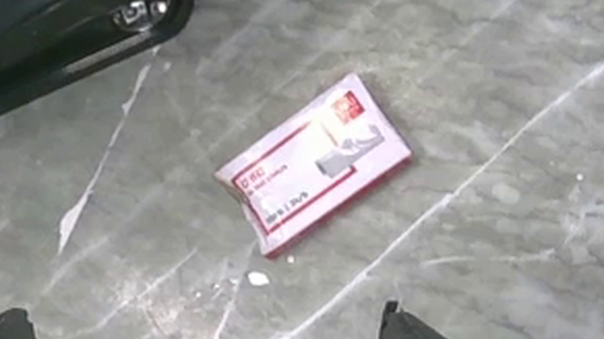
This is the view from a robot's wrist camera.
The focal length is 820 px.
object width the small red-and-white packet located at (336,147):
0.038 metres
